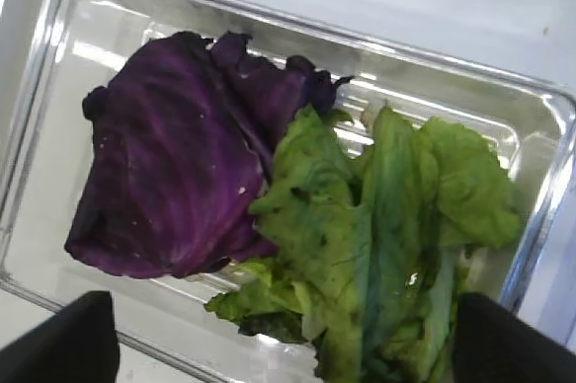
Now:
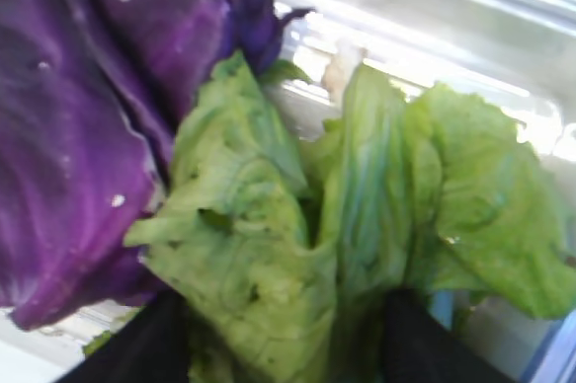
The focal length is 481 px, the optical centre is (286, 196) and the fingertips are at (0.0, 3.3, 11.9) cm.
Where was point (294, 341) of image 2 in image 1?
[346, 261]
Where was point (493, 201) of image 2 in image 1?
[470, 184]
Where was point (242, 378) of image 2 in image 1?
[316, 295]
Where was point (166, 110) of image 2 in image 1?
[268, 139]
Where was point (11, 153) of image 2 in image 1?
[180, 164]
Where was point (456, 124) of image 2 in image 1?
[447, 141]
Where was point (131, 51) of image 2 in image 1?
[247, 106]
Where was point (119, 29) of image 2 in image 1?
[240, 94]
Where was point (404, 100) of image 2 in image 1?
[412, 128]
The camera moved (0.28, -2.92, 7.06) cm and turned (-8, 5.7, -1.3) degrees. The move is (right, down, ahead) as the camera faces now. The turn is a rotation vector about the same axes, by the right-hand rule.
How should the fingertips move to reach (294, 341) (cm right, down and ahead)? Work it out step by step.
Same point in image 1: (346, 261)
Lens distortion: small
With the camera's turn undone = (346, 261) rotated by (8, -5.7, 1.3) degrees = (297, 194)
Disparity in y = 194 - 341 = -147 px
Pixels from centre = 194 - 196 = -2 px
Depth = (focal length × move down - pixels from centre × move ahead) / disparity = (481 × (-2.92) - (-2) × 7.06) / (-147) = (-1404.52 - (-14.12)) / (-147) = -1390.4 / (-147) = 9.5 cm
Right of the camera = (x - centre x) × depth / focal length = (294 - 286) × 9.5 / 481 = 0.2 cm
Down from the camera = (y - centre y) × depth / focal length = (341 - 196) × 9.5 / 481 = 2.9 cm
From the fingertips = (right, down, depth) - fingertips = (0.2, 2.9, 9.5) - (0.0, 3.3, 11.9) = (0.2, -0.4, -2.4) cm
Would closing now pinch that exact spot? maybe
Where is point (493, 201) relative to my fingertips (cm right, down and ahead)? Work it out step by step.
Same point in image 1: (470, 184)
Lens distortion: small
With the camera's turn undone = (470, 184) rotated by (8, -5.7, 1.3) degrees = (420, 121)
Disparity in y = 121 - 201 = -80 px
Pixels from centre = 121 - 196 = -75 px
Depth = (focal length × move down - pixels from centre × move ahead) / disparity = (481 × (-2.92) - (-75) × 7.06) / (-80) = (-1404.52 - (-529.5)) / (-80) = -875.02 / (-80) = 10.9 cm
Right of the camera = (x - centre x) × depth / focal length = (493 - 286) × 10.9 / 481 = 4.7 cm
Down from the camera = (y - centre y) × depth / focal length = (201 - 196) × 10.9 / 481 = 0.1 cm
From the fingertips = (right, down, depth) - fingertips = (4.7, 0.1, 10.9) - (0.0, 3.3, 11.9) = (4.7, -3.2, -1.0) cm
Would closing now pinch that exact spot? no
